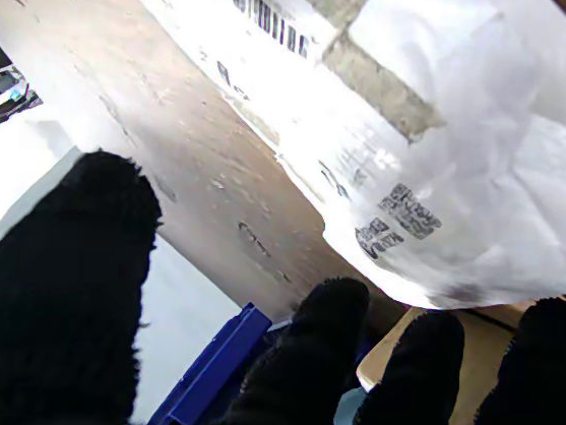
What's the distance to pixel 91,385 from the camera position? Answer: about 6.6 cm
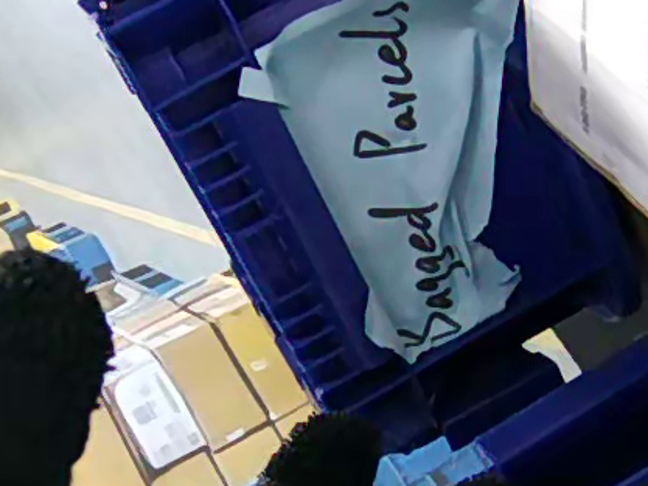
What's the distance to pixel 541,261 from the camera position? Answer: about 32.4 cm
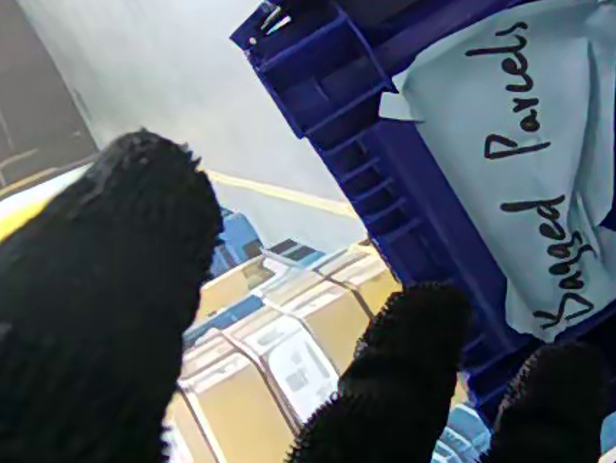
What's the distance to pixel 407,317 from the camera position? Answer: about 13.4 cm
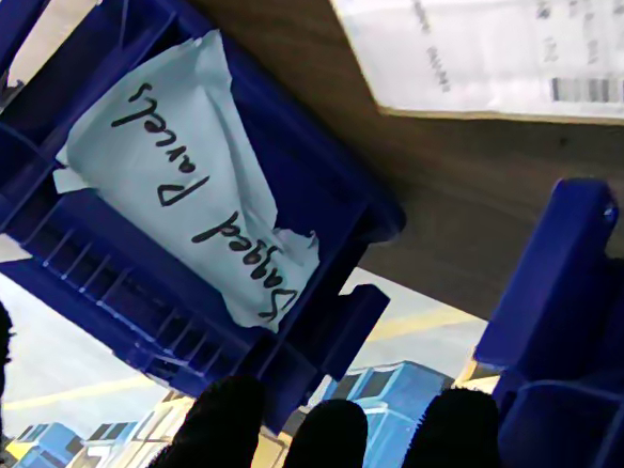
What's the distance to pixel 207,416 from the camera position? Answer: about 12.5 cm
